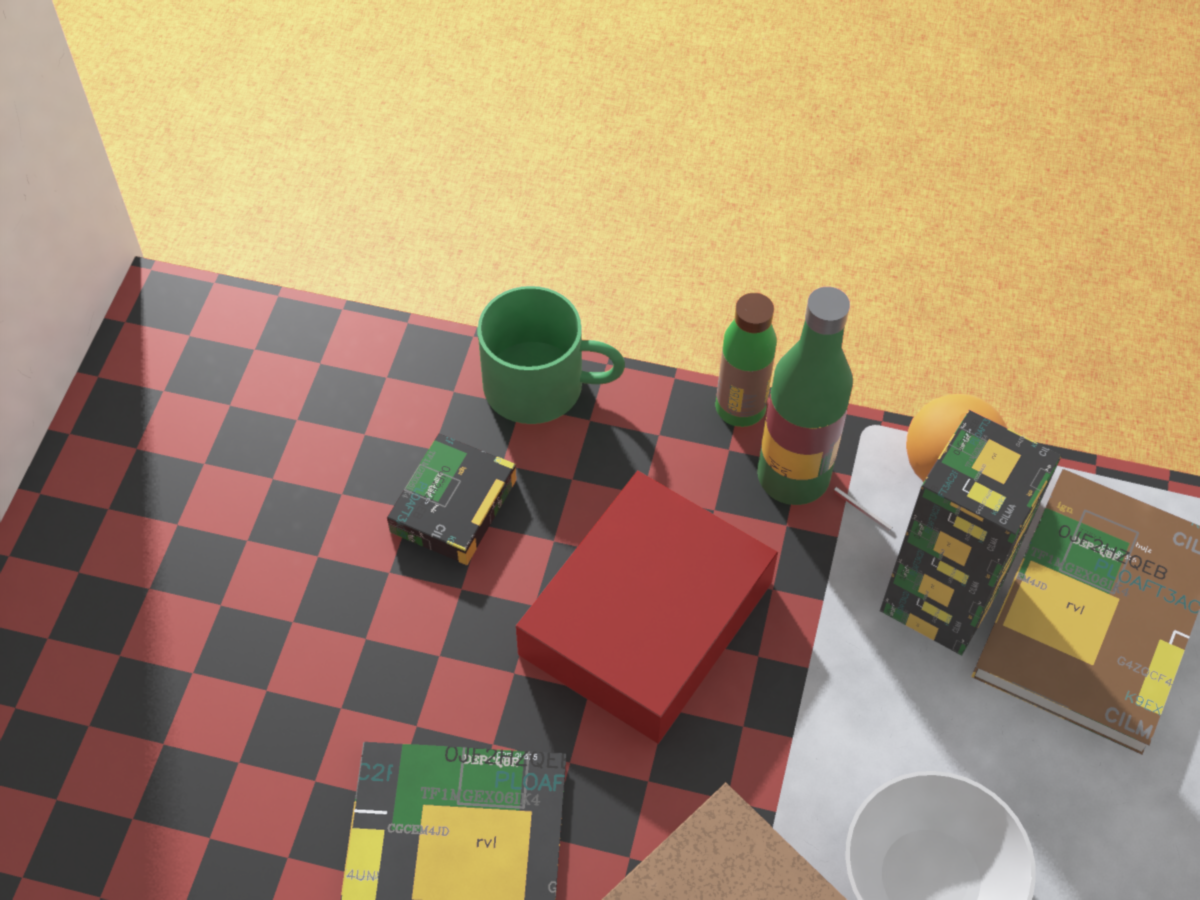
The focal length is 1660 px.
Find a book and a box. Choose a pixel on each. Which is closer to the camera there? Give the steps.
Book: at (1098, 612), depth ≈ 128.1 cm
Box: at (967, 530), depth ≈ 114.7 cm
Comparison: 114.7 < 128.1
Answer: box
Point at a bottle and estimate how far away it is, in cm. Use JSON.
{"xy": [747, 361], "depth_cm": 131.2}
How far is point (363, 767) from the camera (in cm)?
121.9
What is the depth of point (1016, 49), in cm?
258.5
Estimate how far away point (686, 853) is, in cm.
111.7
